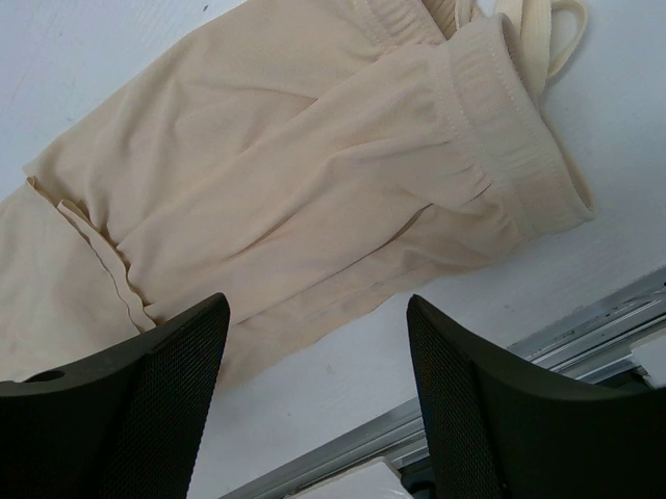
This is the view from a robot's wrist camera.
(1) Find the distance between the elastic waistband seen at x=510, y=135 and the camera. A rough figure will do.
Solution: 0.18 m
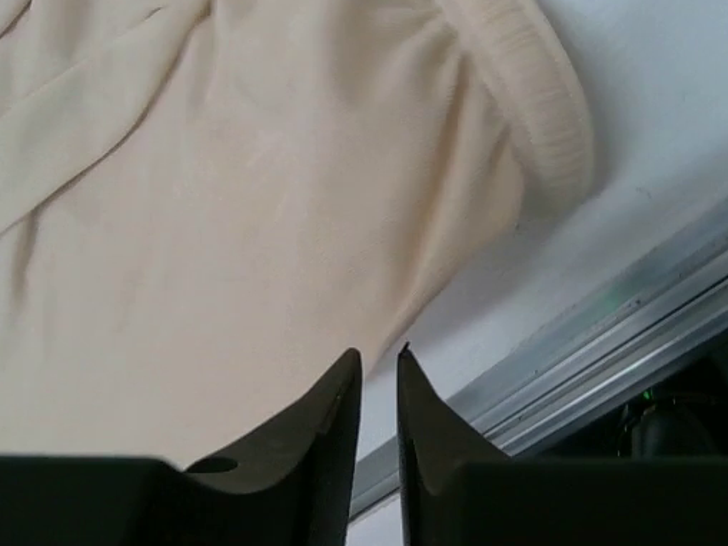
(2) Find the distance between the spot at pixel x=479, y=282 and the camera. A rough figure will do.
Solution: 0.27 m
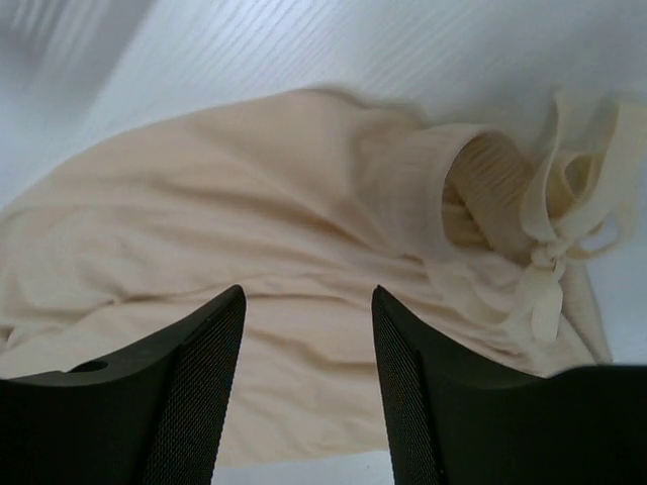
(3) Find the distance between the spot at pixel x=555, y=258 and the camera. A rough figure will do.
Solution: 0.19 m
